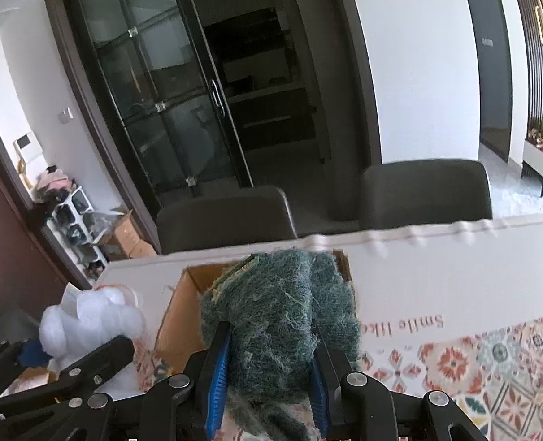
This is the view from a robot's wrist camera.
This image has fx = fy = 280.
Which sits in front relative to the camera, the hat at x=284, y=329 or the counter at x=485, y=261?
The hat

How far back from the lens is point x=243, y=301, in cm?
10.4 cm

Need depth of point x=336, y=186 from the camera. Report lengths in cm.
172.0 cm

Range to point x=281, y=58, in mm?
2936 mm

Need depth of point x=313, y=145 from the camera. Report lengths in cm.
315.2 cm

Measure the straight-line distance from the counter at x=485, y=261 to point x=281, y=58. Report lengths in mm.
3249 mm

